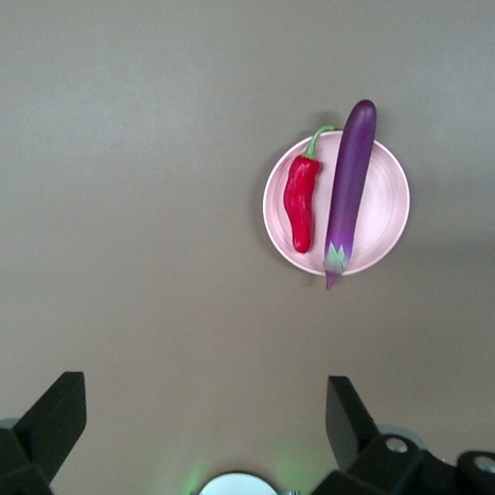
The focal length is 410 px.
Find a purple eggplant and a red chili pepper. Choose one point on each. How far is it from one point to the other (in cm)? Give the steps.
Purple eggplant: at (359, 128), depth ~ 49.6 cm
Red chili pepper: at (298, 193), depth ~ 54.2 cm
Gap in the image plane ~ 9.9 cm
Depth gap = 54.2 - 49.6 = 4.6 cm
Distance = sqrt(gap in the image plane**2 + depth gap**2) = sqrt(9.9**2 + 4.6**2) = 10.9 cm
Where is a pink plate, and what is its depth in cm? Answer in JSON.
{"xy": [385, 202], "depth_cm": 57.5}
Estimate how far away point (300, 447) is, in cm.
68.5
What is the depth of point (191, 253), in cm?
61.9
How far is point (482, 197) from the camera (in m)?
0.571
